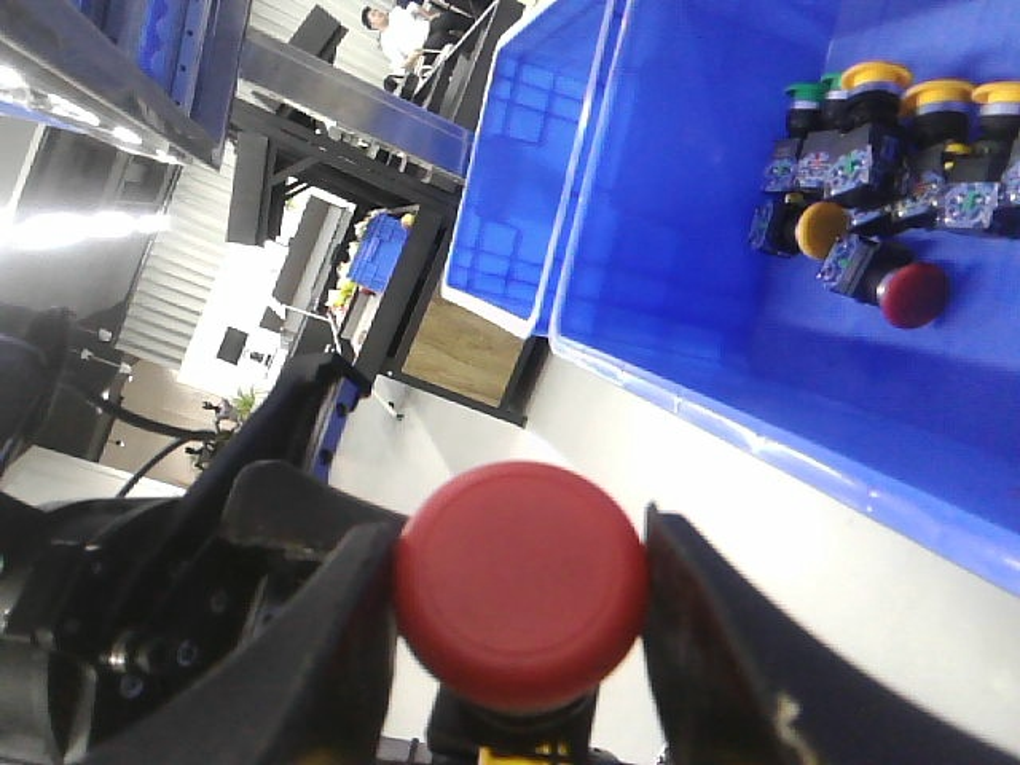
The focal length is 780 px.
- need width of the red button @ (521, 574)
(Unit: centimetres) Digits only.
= 3.2
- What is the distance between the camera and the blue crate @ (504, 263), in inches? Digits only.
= 41.5
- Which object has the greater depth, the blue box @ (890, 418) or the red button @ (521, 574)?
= blue box
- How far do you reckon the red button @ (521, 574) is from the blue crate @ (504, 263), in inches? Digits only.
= 38.2
